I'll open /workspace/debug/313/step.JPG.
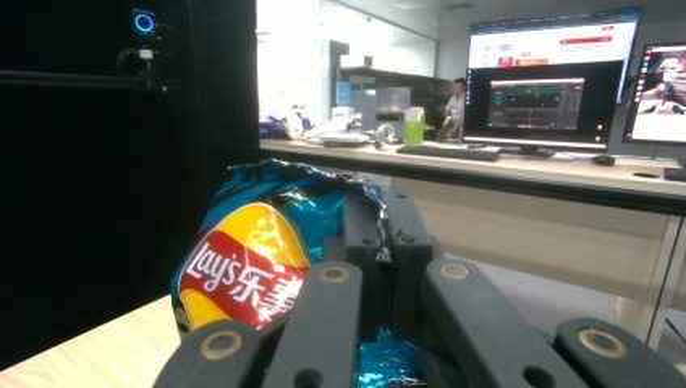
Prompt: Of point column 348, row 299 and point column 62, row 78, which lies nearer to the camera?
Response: Closer: point column 348, row 299

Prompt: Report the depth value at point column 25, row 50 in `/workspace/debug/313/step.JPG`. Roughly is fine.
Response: 976 mm or so.

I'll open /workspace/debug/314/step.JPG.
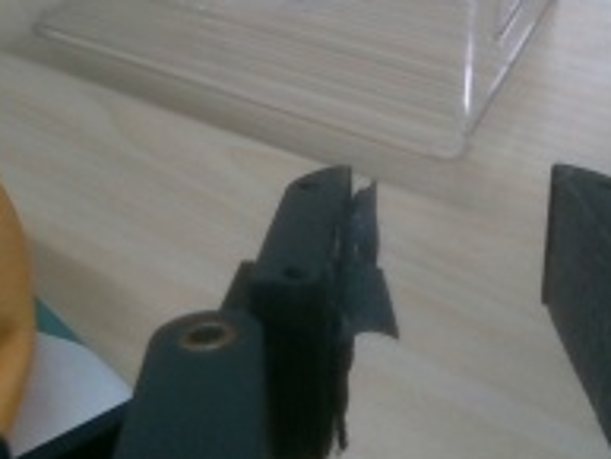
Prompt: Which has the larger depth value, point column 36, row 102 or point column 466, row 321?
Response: That's point column 36, row 102.

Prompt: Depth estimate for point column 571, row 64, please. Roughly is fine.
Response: Estimated at 311 mm.

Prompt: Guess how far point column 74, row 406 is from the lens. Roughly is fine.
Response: Somewhere near 227 mm.

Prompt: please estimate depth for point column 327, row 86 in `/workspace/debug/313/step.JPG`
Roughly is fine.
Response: Roughly 4479 mm from the viewpoint.

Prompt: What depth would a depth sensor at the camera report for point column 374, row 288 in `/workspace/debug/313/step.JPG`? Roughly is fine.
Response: I'd estimate 83 mm.

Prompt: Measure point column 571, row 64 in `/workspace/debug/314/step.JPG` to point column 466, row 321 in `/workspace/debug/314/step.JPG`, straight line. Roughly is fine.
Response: ~151 mm

